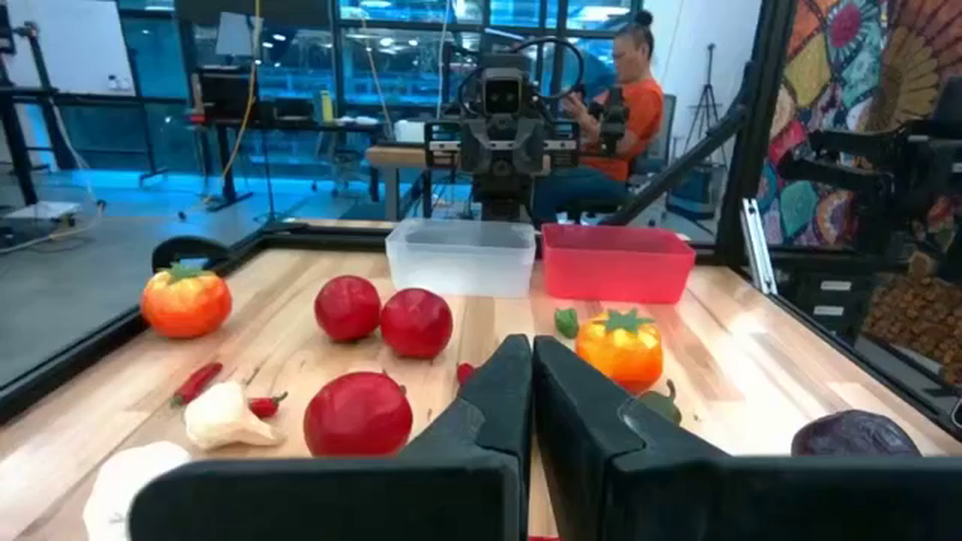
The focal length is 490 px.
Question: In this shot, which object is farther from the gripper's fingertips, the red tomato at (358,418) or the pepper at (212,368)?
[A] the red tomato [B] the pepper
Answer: [B] the pepper

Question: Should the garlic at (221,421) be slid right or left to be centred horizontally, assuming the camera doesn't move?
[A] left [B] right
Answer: [B] right

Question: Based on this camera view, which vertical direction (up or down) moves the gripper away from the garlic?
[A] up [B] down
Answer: [A] up

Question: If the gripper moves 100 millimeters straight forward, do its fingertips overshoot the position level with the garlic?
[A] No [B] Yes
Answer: [A] No

